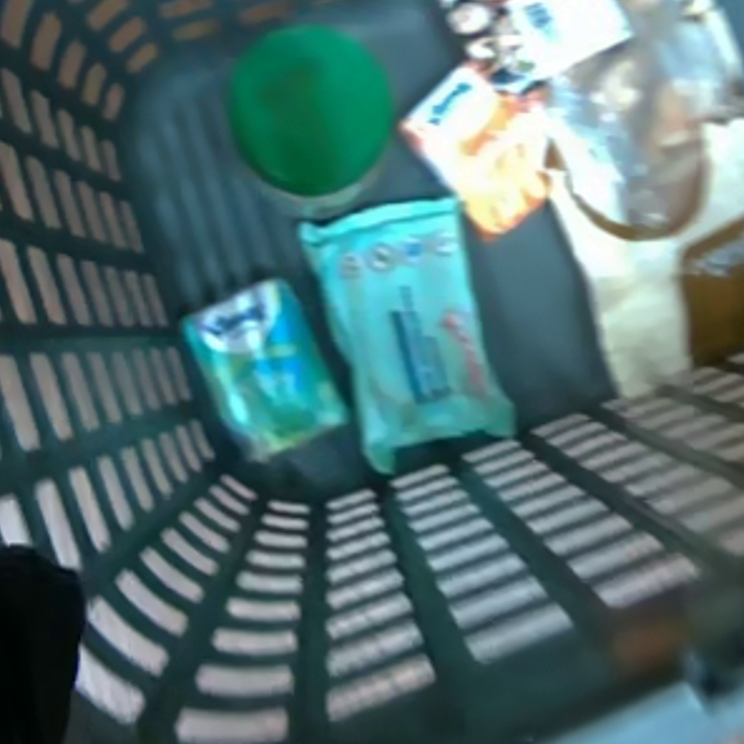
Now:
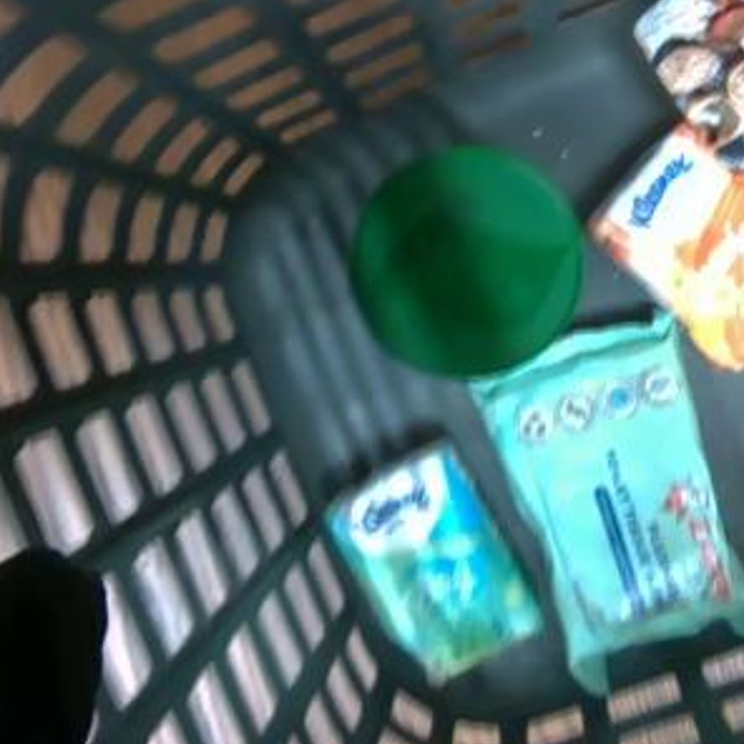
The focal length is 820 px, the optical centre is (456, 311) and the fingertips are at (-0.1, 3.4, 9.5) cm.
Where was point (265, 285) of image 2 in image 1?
[147, 157]
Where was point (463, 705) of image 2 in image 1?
[277, 489]
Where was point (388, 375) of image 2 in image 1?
[237, 230]
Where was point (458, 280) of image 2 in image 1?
[310, 135]
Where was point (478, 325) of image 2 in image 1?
[319, 176]
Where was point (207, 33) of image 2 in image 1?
out of view
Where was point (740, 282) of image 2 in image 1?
[500, 170]
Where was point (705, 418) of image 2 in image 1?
[473, 267]
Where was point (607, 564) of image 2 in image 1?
[396, 364]
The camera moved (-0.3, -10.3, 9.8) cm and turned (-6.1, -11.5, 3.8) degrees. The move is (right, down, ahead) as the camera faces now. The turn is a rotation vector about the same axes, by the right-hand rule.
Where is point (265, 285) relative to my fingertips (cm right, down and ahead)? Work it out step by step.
In image 1: (147, 157)
Lens distortion: small
Corrected for the turn = (147, 157) rotated by (6.1, 11.5, -3.8) degrees = (307, 90)
Parallax in y = 90 - 285 = -195 px
Pixels from centre = 90 - 311 = -221 px
Depth = (focal length · move down - pixels from centre · move ahead) / parallax = (820 · (-10.3) - (-221) · 9.8) / (-195) = (-8446 - (-2165.8)) / (-195) = -6280.2 / (-195) = 32.2 cm
Right of the camera = (x - centre x) · depth / focal length = (265 - 456) · 32.2 / 820 = -7.5 cm
Down from the camera = (y - centre y) · depth / focal length = (285 - 311) · 32.2 / 820 = -1.0 cm
Offset = (right, down, depth) - fingertips = (-7.5, -1.0, 32.2) - (-0.1, 3.4, 9.5) = (-7.4, -4.4, 22.7) cm
Between the fingers? no
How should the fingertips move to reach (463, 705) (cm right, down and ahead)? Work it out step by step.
In image 1: (277, 489)
Lens distortion: small
Corrected for the turn = (277, 489) rotated by (6.1, 11.5, -3.8) degrees = (455, 402)
Parallax in y = 402 - 705 = -303 px
Pixels from centre = 402 - 311 = 91 px
Depth = (focal length · move down - pixels from centre · move ahead) / parallax = (820 · (-10.3) - 91 · 9.8) / (-303) = (-8446 - 891.8) / (-303) = -9337.8 / (-303) = 30.8 cm
Right of the camera = (x - centre x) · depth / focal length = (463 - 456) · 30.8 / 820 = 0.3 cm
Down from the camera = (y - centre y) · depth / focal length = (705 - 311) · 30.8 / 820 = 14.8 cm
Offset = (right, down, depth) - fingertips = (0.3, 14.8, 30.8) - (-0.1, 3.4, 9.5) = (0.4, 11.4, 21.3) cm
Between the fingers? no
